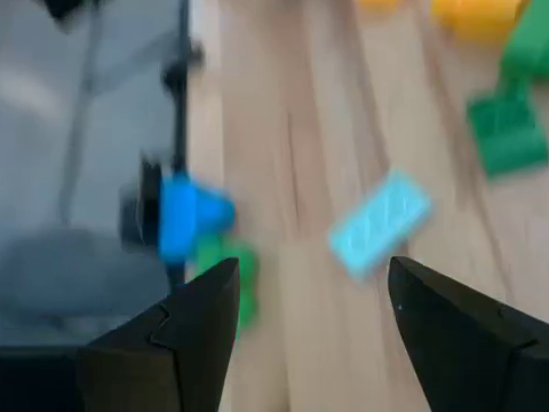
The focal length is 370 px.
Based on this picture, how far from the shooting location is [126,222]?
0.982ft

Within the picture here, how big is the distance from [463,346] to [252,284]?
0.701 ft

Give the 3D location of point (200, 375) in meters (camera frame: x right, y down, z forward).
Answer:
(-0.014, 0.032, 0.070)

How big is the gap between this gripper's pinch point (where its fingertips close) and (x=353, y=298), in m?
0.140

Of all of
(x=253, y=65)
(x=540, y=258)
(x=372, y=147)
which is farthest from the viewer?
(x=253, y=65)

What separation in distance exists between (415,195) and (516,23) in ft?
0.378

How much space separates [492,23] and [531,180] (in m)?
0.100

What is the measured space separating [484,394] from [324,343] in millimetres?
183

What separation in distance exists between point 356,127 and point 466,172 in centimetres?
8.4

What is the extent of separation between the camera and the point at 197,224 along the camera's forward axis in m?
0.287

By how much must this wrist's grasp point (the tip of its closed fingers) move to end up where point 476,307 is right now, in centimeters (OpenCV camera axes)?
(2.8, 0.0, -3.8)

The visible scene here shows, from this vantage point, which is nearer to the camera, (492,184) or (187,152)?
(492,184)

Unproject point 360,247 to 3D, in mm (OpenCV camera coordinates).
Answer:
(54, 26, 231)

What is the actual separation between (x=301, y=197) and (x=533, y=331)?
22.2 centimetres

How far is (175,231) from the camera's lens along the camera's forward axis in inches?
11.56

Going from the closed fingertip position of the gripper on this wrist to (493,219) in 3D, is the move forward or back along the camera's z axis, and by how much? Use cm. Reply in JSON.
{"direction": "forward", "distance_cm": 10.0}

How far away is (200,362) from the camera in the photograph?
7.0 cm

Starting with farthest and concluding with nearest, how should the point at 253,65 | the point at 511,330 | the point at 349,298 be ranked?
1. the point at 253,65
2. the point at 349,298
3. the point at 511,330

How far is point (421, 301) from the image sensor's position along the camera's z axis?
0.085m

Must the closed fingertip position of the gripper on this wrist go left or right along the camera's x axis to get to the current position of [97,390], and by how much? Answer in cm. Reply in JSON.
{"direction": "left", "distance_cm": 3.0}

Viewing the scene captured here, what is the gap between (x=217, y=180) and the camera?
1.093 feet

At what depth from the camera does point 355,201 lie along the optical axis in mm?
257

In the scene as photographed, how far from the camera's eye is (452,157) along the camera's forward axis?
23.1 centimetres

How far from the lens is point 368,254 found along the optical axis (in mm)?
228

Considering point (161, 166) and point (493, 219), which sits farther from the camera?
point (161, 166)

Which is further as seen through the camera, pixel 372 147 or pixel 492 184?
pixel 372 147

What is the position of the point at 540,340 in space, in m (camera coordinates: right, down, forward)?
(0.043, 0.022, 0.059)
